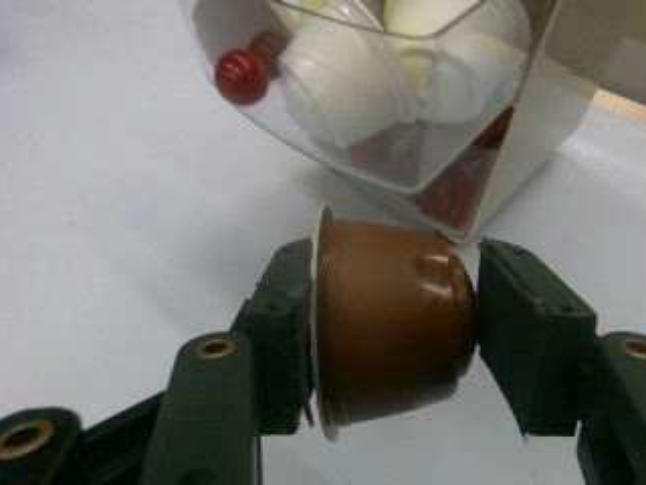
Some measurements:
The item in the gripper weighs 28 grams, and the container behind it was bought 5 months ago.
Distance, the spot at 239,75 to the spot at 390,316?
~96 mm
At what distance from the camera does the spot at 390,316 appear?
Looks like 84 mm.
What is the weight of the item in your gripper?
It weighs 28 grams.
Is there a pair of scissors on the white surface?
No, there isn't.
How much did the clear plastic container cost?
I can't tell its price from the photo.
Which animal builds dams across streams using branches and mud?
The beaver.
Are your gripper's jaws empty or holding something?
They are holding something between them.
